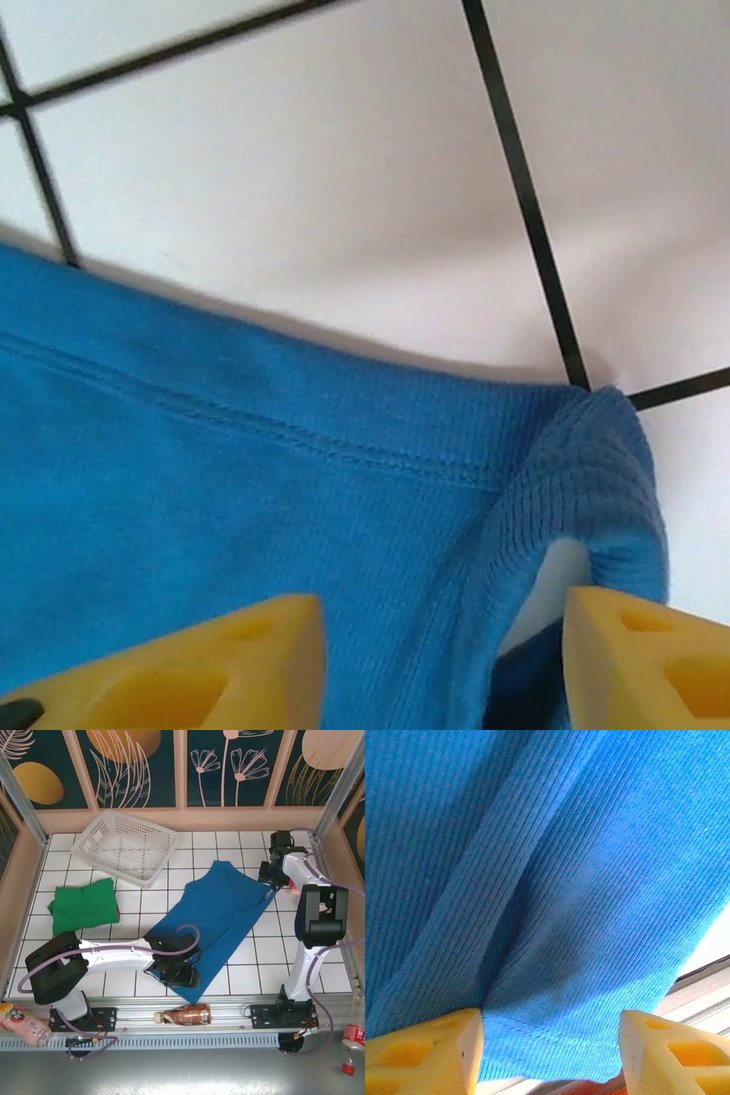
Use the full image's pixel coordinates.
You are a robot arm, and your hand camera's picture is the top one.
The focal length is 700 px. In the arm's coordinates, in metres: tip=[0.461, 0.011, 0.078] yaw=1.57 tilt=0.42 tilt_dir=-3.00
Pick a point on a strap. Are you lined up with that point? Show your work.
Strap: at (602, 470)
Going straight down, the gripper lands at: (456, 515)
Offset right in the image ~ 0.028 m
Offset up in the image ~ 0.013 m
Image right, in the arm's axes = (cos(yaw), sin(yaw)) = (cos(1.57), sin(1.57)) = (0.001, 1.000)
Image up, in the arm's axes = (-sin(yaw), cos(yaw)) = (-1.000, 0.001)
Move = offset right * image right + offset up * image up = 0.028 * (0.001, 1.000) + 0.013 * (-1.000, 0.001) = (-0.013, 0.028) m
Target = tip + move = (0.461, 0.011) + (-0.013, 0.028) = (0.448, 0.039) m
Length of the move = sqrt((-0.013)**2 + 0.028**2) = 0.031 m
Lined up (within 0.02 m)? 0.031 >= 0.02, so no
